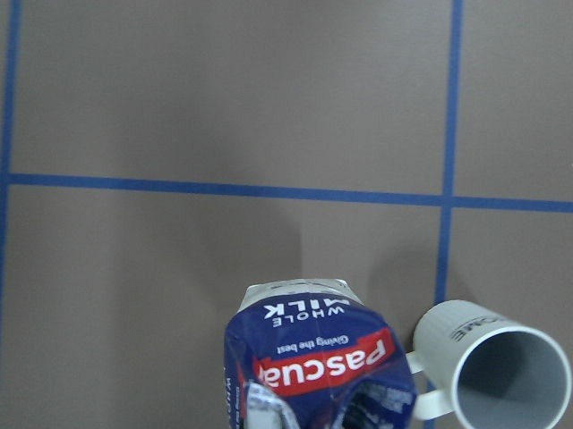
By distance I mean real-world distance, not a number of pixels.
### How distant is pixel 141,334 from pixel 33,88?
23.1 centimeters

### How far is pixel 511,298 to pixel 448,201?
10.4 centimeters

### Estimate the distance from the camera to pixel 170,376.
36.1 centimeters

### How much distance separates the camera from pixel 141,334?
36.0 centimeters

